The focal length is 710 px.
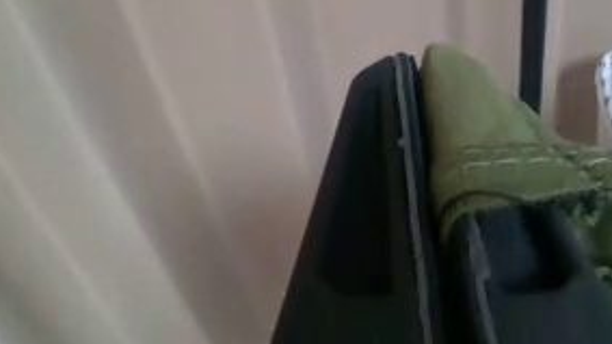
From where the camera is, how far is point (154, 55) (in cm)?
67.2

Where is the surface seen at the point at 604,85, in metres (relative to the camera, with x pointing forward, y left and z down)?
(0.844, -0.370, -0.108)

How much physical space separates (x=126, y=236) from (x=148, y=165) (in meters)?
0.08

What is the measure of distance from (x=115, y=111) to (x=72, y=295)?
0.25 metres

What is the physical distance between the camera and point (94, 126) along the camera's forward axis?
628mm

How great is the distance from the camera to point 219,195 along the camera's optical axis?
812 millimetres

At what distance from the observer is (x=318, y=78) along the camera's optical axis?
781mm

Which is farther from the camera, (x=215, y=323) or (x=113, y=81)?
(x=215, y=323)

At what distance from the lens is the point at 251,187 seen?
0.81m

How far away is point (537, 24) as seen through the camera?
597 mm

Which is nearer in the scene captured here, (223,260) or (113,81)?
(113,81)

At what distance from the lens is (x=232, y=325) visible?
0.94 metres

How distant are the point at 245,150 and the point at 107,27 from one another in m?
0.21

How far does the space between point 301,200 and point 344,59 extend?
173mm

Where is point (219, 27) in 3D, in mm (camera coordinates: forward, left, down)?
(655, 81, -136)

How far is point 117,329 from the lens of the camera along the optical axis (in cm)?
85.6

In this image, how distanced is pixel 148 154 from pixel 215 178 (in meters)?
0.10

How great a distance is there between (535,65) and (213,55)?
0.997ft

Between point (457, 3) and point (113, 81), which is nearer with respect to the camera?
point (113, 81)

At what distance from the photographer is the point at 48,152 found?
0.64 metres

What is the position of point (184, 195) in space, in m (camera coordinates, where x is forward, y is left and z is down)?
(0.782, 0.131, 0.024)
